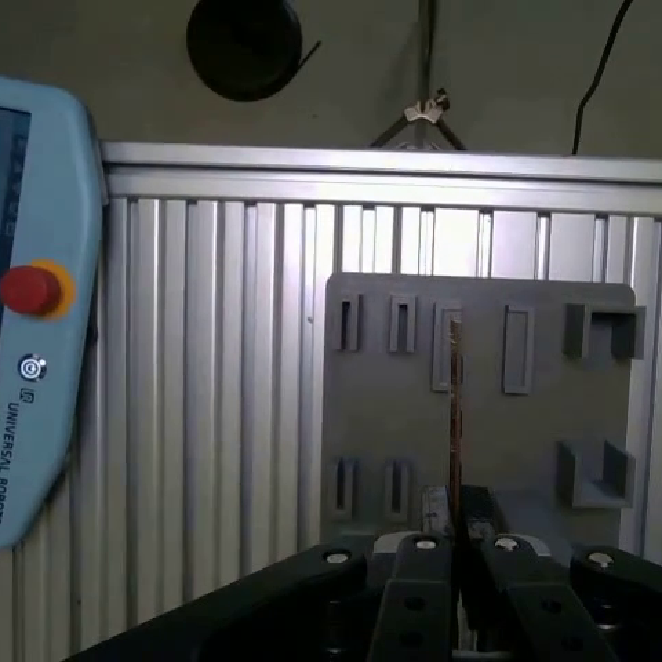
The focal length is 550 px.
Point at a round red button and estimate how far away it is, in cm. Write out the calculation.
Location: (28, 288)
Opposite edges: (30, 265), (30, 315)
Span in pixels = 315 - 265 = 50 px
Actual span ≈ 2.9 cm
Depth = focal length × actual span / span in pixels = 550 × 2.9 / 50 = 31.9 cm
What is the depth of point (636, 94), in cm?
113.5
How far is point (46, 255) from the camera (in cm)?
33.2
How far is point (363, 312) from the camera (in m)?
0.360
